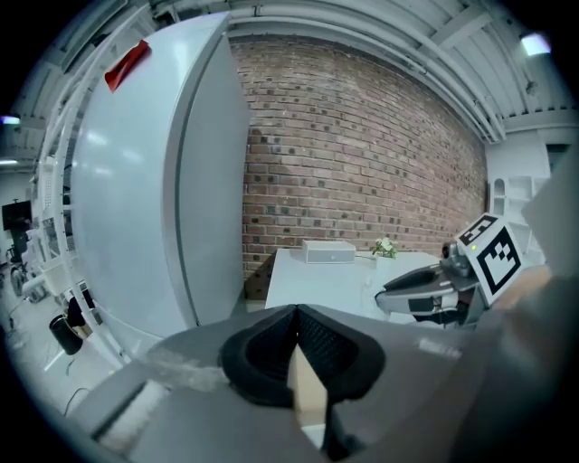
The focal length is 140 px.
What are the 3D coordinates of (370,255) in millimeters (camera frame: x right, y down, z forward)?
(461, 114, 759)

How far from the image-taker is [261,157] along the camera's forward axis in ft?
2.276

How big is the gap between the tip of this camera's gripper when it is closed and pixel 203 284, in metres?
0.331

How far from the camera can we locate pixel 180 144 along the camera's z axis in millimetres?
174

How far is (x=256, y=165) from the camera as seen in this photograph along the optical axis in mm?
702

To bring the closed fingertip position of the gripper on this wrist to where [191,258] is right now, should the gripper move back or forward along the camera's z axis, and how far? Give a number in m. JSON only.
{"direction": "forward", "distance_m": 0.152}

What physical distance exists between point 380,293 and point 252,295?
0.868 meters

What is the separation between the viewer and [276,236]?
79.7 cm

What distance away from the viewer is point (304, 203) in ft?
2.530

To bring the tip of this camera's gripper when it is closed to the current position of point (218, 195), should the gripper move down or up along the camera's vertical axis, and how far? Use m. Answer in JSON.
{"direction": "up", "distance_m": 0.182}

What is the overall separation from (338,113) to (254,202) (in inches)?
30.59

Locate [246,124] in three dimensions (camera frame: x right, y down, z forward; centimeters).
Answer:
(-23.7, -55.7, 54.0)

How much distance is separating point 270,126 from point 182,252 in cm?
80.5

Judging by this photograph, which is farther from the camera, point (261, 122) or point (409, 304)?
point (261, 122)

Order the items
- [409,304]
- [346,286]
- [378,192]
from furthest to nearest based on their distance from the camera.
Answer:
[378,192] > [346,286] > [409,304]

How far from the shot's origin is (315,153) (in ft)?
2.340

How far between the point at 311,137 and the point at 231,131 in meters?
0.493

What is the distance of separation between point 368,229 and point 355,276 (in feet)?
1.485

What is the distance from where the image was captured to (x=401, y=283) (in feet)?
0.563

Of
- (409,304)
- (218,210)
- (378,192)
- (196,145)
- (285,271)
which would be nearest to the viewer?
(409,304)

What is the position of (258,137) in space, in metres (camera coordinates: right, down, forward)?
(-0.207, -0.568, 0.667)

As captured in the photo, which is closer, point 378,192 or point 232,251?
point 232,251

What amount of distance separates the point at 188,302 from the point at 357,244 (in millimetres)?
900

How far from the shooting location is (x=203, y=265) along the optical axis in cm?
31.6

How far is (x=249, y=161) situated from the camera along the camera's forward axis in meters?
0.692

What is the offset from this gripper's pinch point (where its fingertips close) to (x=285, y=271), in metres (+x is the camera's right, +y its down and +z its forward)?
(-0.043, 0.085, 0.413)

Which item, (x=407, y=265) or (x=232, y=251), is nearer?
(x=232, y=251)
